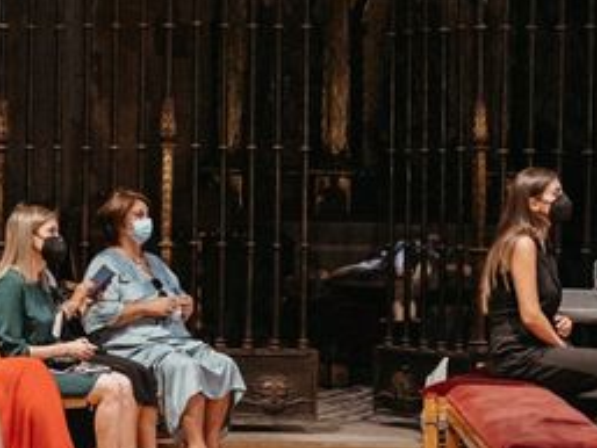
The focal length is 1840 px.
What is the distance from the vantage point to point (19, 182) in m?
11.5

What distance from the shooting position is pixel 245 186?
1319 centimetres

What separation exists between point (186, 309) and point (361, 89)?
5.78 metres

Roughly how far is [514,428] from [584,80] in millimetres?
8910

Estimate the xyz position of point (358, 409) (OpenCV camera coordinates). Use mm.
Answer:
(362, 1116, 11018)

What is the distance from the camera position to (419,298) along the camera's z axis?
36.0 feet

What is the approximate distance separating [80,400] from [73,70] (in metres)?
5.43

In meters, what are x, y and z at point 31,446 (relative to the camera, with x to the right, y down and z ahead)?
(-0.86, 0.72, 5.85)

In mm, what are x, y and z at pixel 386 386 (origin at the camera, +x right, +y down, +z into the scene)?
(487, 899, 10154)

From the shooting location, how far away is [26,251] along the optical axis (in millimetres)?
7342

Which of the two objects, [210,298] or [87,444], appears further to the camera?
[210,298]

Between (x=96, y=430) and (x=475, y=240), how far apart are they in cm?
324

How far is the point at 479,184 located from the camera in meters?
9.76

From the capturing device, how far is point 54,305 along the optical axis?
743 centimetres

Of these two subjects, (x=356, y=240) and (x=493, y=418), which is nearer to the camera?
(x=493, y=418)

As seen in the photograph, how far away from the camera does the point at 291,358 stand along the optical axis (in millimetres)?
9844

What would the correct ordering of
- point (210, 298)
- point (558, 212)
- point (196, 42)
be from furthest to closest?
1. point (210, 298)
2. point (196, 42)
3. point (558, 212)

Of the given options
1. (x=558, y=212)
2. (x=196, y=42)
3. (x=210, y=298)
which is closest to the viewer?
(x=558, y=212)

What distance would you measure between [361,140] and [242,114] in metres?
0.91

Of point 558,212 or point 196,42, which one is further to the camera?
point 196,42

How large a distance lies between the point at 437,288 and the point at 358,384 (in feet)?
9.77

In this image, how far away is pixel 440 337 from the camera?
1027 cm

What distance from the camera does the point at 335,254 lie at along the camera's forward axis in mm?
13137
